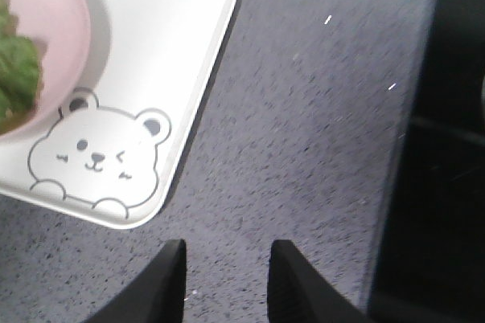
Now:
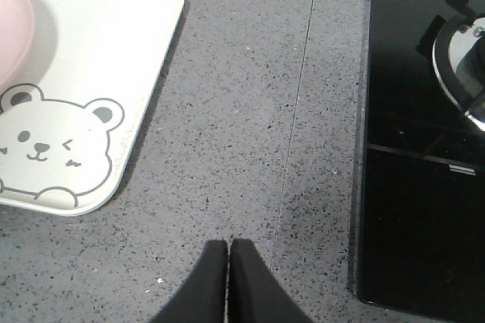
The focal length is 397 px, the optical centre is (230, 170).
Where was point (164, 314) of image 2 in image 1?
on the gripper
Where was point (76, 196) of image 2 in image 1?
[127, 208]
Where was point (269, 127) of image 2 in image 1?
[306, 149]
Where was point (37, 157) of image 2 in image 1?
[94, 167]
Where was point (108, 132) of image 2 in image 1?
[157, 145]
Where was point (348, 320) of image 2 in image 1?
out of view
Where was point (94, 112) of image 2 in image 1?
[144, 123]
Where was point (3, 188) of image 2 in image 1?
[65, 195]
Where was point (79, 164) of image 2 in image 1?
[130, 177]
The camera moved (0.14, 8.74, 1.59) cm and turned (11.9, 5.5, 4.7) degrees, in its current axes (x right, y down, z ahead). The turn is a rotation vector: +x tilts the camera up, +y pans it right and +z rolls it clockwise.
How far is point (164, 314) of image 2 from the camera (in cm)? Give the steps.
Match in image 1: it moves with the camera, so can't triangulate
Depth by eye ≈ 7.7 cm
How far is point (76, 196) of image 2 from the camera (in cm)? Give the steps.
Match in image 1: (127, 208)
Lens distortion: small
With the camera's turn undone = (127, 208) rotated by (-11.9, -5.5, -4.7) degrees = (87, 308)
Shift in y = 308 - 196 = 112 px
Pixels from centre = 308 - 170 = 138 px
Depth = (focal length * move down - pixels from centre * move ahead) / shift = (397 * 8.74 - 138 * 1.59) / 112 = (3469.78 - 219.42) / 112 = 3250.36 / 112 = 29.0 cm
